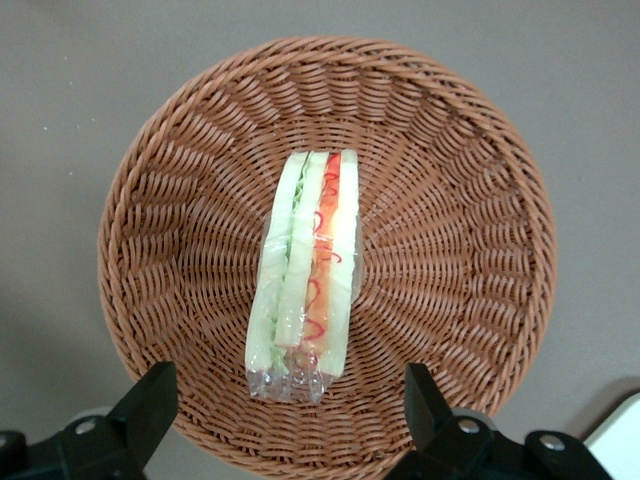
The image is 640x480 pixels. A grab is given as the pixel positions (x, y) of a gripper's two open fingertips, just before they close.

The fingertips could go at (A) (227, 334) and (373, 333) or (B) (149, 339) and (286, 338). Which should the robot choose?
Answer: A

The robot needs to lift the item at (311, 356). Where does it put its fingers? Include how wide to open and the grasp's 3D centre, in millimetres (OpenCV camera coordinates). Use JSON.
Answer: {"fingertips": [[236, 282], [373, 307]], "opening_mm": 72, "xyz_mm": [-9, 26, 202]}

